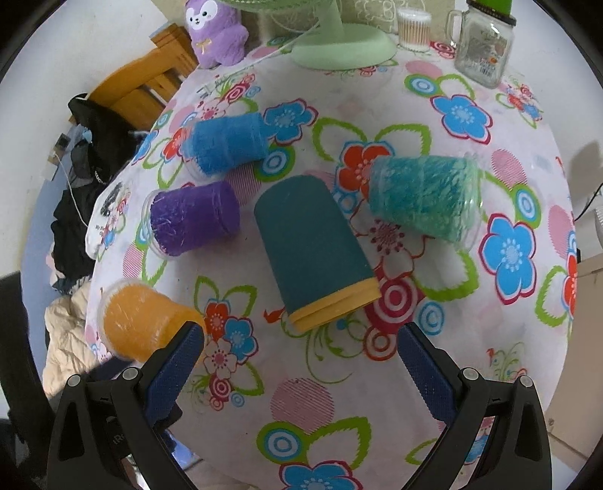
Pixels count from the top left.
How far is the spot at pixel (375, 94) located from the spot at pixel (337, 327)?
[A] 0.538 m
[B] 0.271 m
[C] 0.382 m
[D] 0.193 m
B
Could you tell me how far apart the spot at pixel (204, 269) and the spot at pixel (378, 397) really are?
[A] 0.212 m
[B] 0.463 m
A
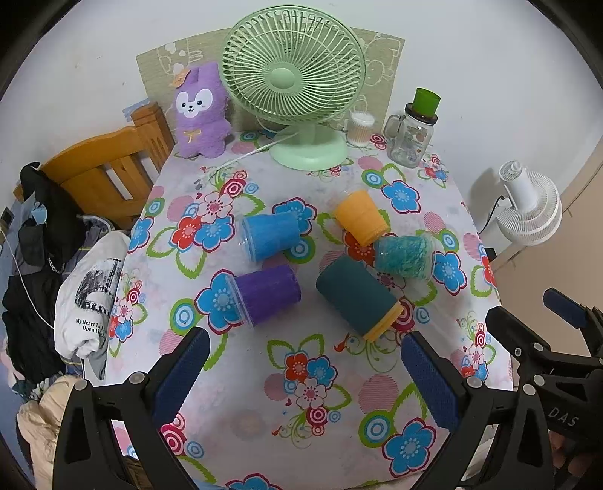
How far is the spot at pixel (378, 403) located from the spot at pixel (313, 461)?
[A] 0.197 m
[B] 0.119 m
B
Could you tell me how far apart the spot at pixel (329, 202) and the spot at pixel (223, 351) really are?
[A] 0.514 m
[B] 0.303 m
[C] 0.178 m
B
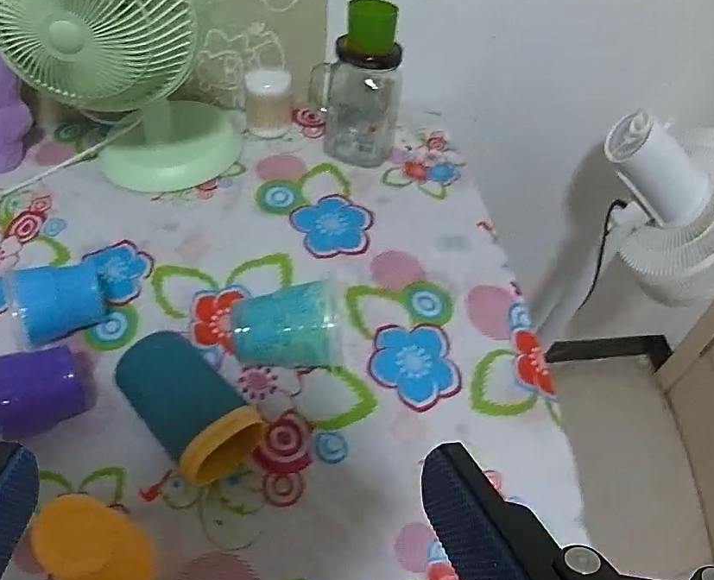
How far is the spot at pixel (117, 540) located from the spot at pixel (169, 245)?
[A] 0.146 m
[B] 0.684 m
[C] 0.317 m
C
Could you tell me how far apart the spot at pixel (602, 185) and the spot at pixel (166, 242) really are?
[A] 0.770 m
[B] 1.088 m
A
